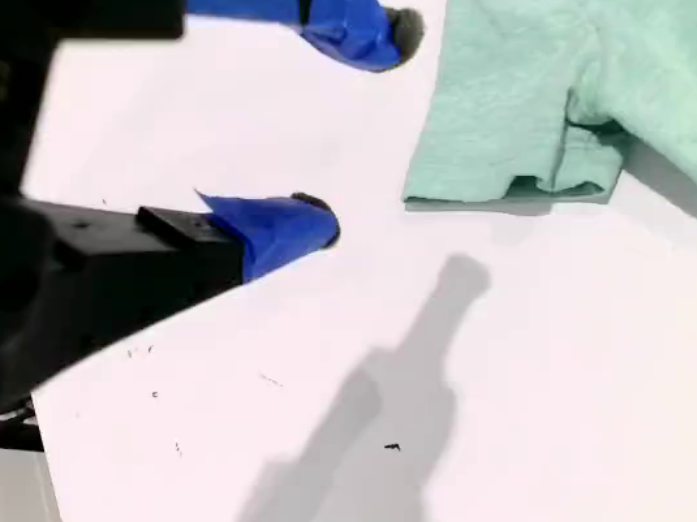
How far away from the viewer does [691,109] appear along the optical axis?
0.14m

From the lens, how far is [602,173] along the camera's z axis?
14.3 cm

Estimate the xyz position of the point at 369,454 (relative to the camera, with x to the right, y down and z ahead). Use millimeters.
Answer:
(6, 63, 167)

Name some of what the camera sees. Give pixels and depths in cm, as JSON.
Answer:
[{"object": "t-shirt", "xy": [623, 63], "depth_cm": 15.1}]

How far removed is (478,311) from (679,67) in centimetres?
8.9

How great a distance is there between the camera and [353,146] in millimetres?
220

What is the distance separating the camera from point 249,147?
26.7 centimetres

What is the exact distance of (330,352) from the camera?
0.19 metres

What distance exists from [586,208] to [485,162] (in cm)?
3.5

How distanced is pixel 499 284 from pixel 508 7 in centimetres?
10.2

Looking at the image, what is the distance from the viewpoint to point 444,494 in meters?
0.15

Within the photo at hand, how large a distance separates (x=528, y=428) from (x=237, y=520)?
10.5cm

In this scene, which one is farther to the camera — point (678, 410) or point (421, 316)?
point (421, 316)

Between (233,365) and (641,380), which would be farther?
(233,365)

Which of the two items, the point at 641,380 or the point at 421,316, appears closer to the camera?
the point at 641,380

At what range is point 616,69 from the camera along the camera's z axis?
0.15 meters

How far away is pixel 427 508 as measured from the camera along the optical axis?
150 mm

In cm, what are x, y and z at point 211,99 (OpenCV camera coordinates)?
(-7.2, -9.5, 30.3)
